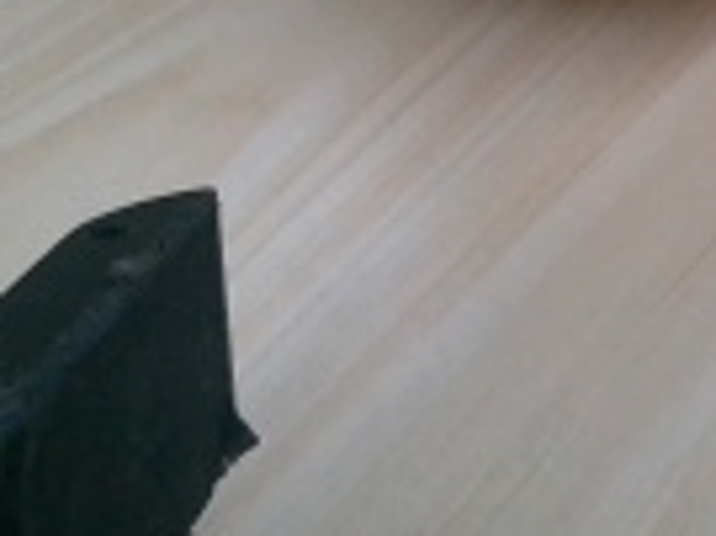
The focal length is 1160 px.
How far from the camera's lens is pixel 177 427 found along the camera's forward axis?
0.302ft

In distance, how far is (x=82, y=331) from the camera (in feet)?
0.260

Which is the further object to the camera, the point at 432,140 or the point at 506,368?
the point at 432,140

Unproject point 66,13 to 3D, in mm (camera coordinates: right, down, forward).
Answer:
(-52, -47, 217)

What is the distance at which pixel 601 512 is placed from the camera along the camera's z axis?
15.8 centimetres

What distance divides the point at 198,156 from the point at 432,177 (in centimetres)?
3.9

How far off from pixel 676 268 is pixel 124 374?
0.116 metres

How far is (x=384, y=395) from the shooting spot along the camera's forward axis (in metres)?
0.170

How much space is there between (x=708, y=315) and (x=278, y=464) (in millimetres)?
67

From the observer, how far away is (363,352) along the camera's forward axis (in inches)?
6.85

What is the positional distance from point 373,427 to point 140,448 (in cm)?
8.4

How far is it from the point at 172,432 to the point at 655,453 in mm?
91

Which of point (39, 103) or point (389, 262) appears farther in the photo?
point (39, 103)

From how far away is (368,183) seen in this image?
19.1 cm

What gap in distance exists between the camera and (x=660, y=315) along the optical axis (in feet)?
0.568

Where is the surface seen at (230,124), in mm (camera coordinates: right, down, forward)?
(-21, -25, 200)

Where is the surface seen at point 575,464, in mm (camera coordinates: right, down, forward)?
(31, 28, 162)

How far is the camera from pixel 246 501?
16.3cm

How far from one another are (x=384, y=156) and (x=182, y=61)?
0.042 metres

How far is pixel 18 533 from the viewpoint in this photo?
71 mm
